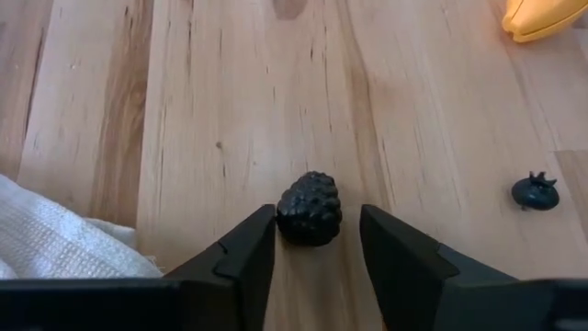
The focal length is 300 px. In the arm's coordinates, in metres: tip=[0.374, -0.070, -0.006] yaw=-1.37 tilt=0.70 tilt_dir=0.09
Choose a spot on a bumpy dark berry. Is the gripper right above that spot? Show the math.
Bumpy dark berry: pixel (309, 205)
Where the gripper would land: (323, 220)
Offset right in the picture ~ -0.006 m
Offset up in the picture ~ 0.004 m
Picture right, in the arm's axes = (cos(yaw), sin(yaw)) = (cos(-1.37), sin(-1.37)) = (0.199, -0.980)
Picture up, in the arm's axes = (-sin(yaw), cos(yaw)) = (0.980, 0.199)
Move = offset right * picture right + offset up * picture up = -0.006 * (0.199, -0.980) + 0.004 * (0.980, 0.199) = (0.003, 0.007) m
Goal = tip + move = (0.374, -0.070) + (0.003, 0.007) = (0.377, -0.063) m
Length of the move = sqrt(0.003**2 + 0.007**2) = 0.008 m
Lined up (within 0.02 m)? 0.008 < 0.02, so yes
